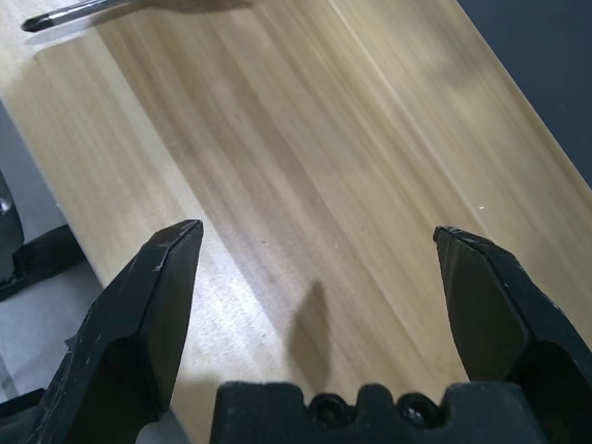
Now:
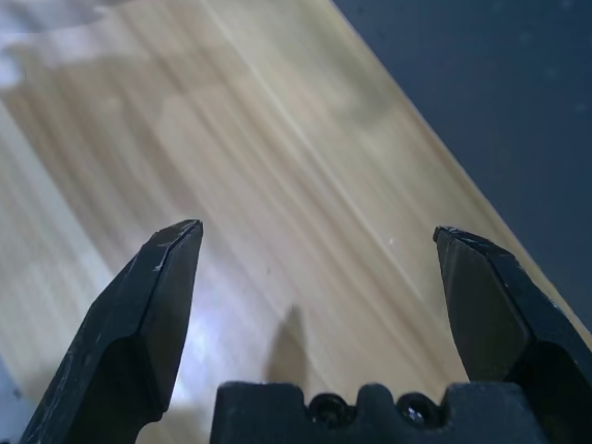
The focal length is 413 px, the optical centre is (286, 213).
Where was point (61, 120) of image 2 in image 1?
[158, 61]
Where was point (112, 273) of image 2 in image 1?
[210, 219]
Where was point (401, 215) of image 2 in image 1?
[492, 182]
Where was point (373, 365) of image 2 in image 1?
hidden
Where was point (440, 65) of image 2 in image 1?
[545, 25]
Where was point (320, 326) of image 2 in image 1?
[411, 288]
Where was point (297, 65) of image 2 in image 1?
[389, 20]
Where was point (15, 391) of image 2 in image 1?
hidden
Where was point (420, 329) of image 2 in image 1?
hidden
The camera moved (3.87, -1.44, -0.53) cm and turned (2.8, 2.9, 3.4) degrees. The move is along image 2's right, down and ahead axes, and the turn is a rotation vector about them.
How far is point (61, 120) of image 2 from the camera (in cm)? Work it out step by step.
Same point in image 1: (158, 61)
Lens distortion: small
With the camera's turn undone = (158, 61) rotated by (-2.8, -2.9, -3.4) degrees = (129, 90)
Parallax in x = 129 - 61 = 68 px
Pixels from centre = 129 - 286 = -157 px
Depth = (focal length * move right - pixels from centre * move ahead) / parallax = (413 * 3.87 - (-157) * (-0.53)) / 68 = (1598.31 - 83.21) / 68 = 1515.1 / 68 = 22.3 cm
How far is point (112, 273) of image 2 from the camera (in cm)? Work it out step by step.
Same point in image 1: (210, 219)
Lens distortion: small
With the camera's turn undone = (210, 219) rotated by (-2.8, -2.9, -3.4) degrees = (189, 245)
Parallax in x = 189 - 112 = 77 px
Pixels from centre = 189 - 286 = -97 px
Depth = (focal length * move right - pixels from centre * move ahead) / parallax = (413 * 3.87 - (-97) * (-0.53)) / 77 = (1598.31 - 51.41) / 77 = 1546.9 / 77 = 20.1 cm
